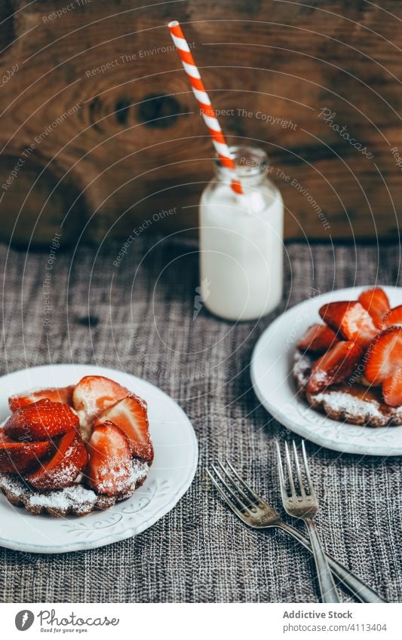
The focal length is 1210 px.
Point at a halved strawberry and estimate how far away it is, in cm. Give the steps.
Position in the image: (108, 460)
Opposite edges: (107, 422), (110, 495)
Apparent size = √((110 - 107)² + (495 - 422)²) = 73 px
Real size ≈ 4.5 cm
Distance from the camera = focal length · real size / apparent size = 1210 · 4.5 / 73 = 74.6 cm
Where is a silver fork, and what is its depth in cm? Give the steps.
Position in the image: (273, 520)
Opposite edges: (207, 470), (385, 601)
Apparent size = √((385 - 207)² + (601 - 470)²) = 221 px
Real size ≈ 14.0 cm
Distance from the camera = focal length · real size / apparent size = 1210 · 14.0 / 221 = 76.7 cm
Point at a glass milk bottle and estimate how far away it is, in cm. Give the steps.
Position in the image: (241, 240)
Opposite edges: (240, 320), (244, 146)
Apparent size = √((244 - 240)² + (320 - 146)²) = 174 px
Real size ≈ 13.3 cm
Distance from the camera = focal length · real size / apparent size = 1210 · 13.3 / 174 = 92.5 cm
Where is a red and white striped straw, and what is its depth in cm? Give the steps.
Position in the image: (204, 102)
Opposite edges: (172, 20), (240, 192)
Apparent size = √((240 - 172)² + (192 - 20)²) = 185 px
Real size ≈ 13.4 cm
Distance from the camera = focal length · real size / apparent size = 1210 · 13.4 / 185 = 87.6 cm
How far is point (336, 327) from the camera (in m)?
0.831
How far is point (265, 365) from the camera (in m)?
0.853
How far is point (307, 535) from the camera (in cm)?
74.7
